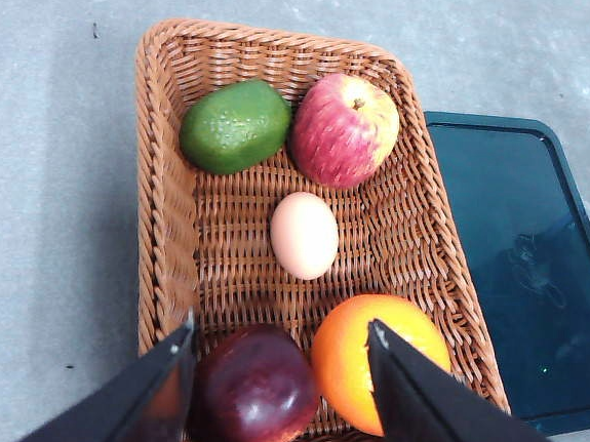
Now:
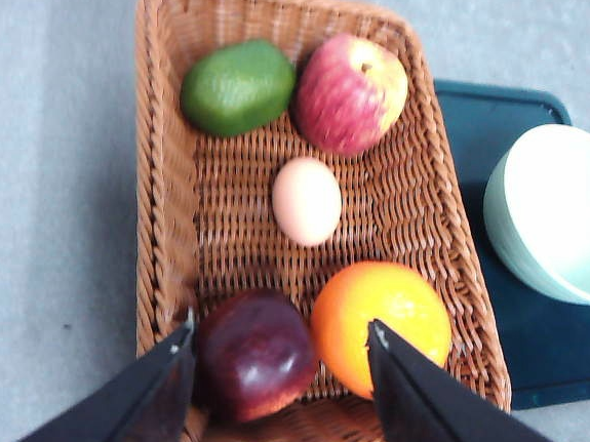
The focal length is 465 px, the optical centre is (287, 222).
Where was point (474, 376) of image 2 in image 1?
hidden
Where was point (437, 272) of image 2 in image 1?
[435, 303]
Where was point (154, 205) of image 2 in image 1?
[155, 245]
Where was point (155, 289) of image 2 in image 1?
[156, 329]
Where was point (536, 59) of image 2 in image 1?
[525, 89]
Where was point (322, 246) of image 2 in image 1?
[321, 279]
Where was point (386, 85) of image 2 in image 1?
[378, 121]
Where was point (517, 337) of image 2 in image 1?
[519, 365]
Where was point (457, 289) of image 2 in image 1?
[455, 320]
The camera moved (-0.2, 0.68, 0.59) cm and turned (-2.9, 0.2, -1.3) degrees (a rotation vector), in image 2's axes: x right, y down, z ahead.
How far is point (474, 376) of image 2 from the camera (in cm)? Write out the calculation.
Same point in image 1: hidden, so can't triangulate
Depth by eye ≈ 27.1 cm
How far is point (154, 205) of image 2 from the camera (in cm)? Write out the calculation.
Same point in image 1: (155, 245)
Lens distortion: small
Without the rotation = (155, 245) rotated by (2.9, -0.2, 1.3) degrees = (153, 218)
Shift in y = 218 - 205 = 13 px
Pixels from centre = 218 - 222 = -4 px
Depth = (focal length · move down - pixels from centre · move ahead) / shift = (465 · 0.68 - (-4) · 0.59) / 13 = (316.2 - (-2.36)) / 13 = 318.56 / 13 = 24.5 cm
